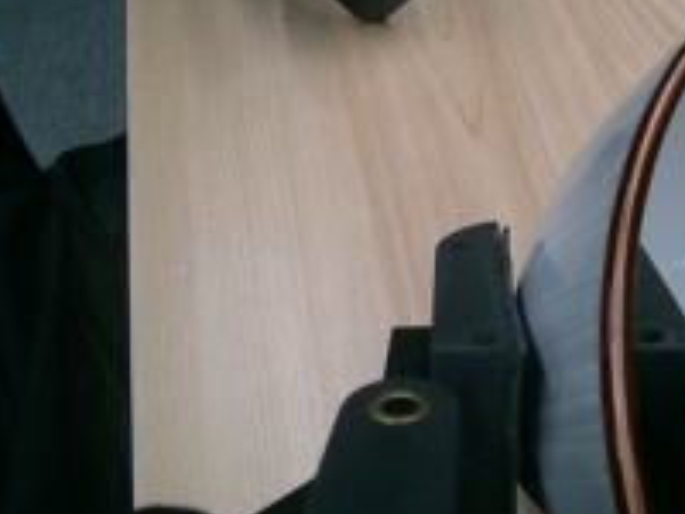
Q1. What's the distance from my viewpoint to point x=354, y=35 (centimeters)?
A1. 29.5 centimeters.

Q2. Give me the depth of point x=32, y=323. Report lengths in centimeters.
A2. 32.4 centimeters.

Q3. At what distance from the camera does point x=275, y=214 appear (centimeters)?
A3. 26.0 centimeters.

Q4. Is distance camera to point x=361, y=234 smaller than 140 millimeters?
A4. No.

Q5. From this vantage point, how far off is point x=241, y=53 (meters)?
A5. 0.303 meters.

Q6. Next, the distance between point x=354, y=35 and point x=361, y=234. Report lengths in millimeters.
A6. 93 millimeters.

